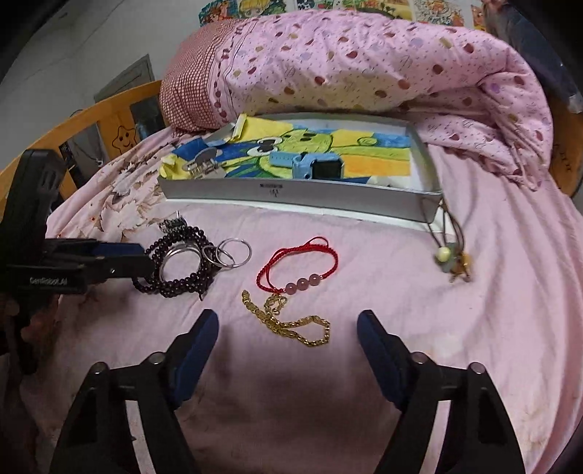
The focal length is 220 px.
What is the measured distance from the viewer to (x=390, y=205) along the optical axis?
0.18 meters

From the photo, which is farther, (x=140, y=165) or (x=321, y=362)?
(x=140, y=165)

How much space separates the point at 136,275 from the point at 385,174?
0.28 metres

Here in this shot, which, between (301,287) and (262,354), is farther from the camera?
(301,287)

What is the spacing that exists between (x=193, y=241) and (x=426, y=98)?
0.44 m

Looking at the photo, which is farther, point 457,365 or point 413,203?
point 413,203

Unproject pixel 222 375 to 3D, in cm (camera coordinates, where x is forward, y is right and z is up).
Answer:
(11.6, -3.9, -7.3)

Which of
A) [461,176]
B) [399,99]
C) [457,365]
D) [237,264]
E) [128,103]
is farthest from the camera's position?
[128,103]

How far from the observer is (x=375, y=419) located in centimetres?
8.5

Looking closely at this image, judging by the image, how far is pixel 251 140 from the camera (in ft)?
1.25

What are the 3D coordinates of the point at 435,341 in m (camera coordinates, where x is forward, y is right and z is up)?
(0.106, 0.089, -0.053)

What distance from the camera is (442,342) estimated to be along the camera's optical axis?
0.10m

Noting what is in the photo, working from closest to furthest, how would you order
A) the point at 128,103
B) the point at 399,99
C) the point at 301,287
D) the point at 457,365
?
the point at 457,365, the point at 301,287, the point at 399,99, the point at 128,103

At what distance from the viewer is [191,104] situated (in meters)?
0.41

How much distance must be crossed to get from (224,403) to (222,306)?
0.07m

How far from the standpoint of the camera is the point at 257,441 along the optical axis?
86 mm

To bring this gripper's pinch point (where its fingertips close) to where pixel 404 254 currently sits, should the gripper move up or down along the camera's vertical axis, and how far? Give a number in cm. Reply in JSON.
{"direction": "up", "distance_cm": 3.6}

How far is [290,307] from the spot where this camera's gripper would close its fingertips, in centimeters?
1.5

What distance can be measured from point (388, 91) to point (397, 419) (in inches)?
15.71

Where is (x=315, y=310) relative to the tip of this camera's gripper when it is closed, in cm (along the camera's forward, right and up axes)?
(1.1, 1.7, 0.0)

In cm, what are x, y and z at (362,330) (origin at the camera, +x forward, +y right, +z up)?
(10.6, 3.9, -3.9)

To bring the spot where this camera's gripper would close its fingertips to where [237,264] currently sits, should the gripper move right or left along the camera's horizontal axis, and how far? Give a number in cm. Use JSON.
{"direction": "left", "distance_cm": 4.1}

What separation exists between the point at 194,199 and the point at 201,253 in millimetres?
115

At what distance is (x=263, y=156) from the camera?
12.54 inches

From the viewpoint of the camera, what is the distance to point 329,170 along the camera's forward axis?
8.23 inches

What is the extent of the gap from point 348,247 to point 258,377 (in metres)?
0.12

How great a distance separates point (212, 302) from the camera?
155mm
